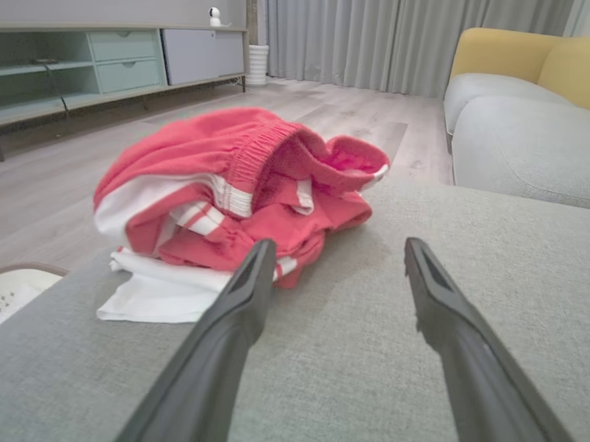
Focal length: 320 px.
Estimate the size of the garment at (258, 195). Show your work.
Physical size ≈ 20.3 cm
Edges: (111, 167), (369, 216)
Size in pixels = √((369 - 111)² + (216 - 167)²) = 263 px
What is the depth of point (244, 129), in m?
0.210
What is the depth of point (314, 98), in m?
2.837
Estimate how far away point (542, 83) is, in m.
2.262
